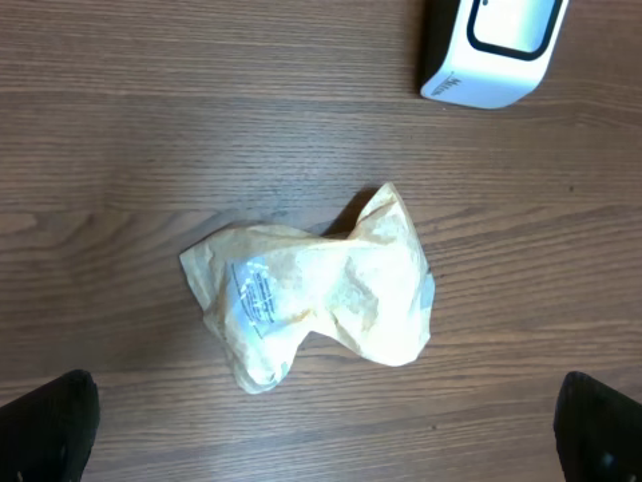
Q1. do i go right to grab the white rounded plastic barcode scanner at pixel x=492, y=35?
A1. Yes.

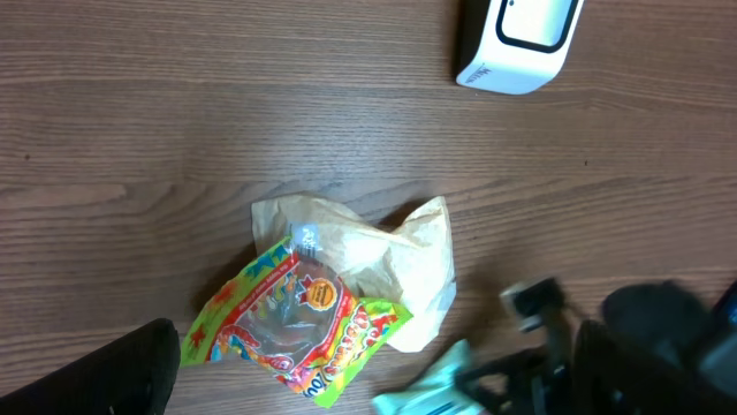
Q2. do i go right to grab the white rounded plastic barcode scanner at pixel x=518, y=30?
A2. Yes.

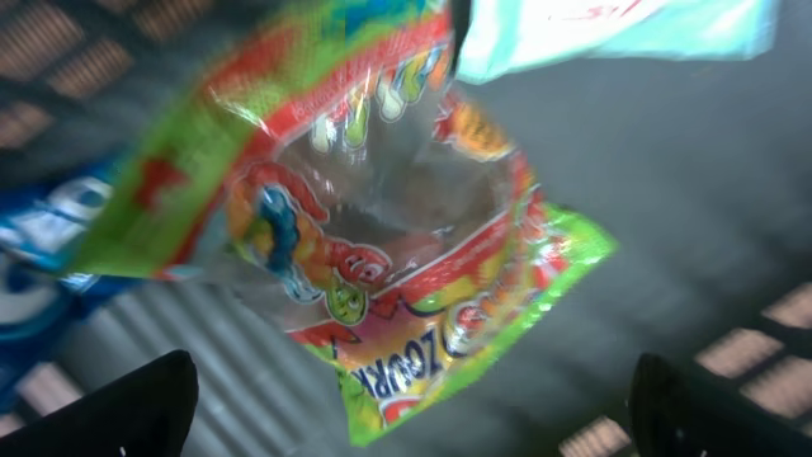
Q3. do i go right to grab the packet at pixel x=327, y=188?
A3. No.

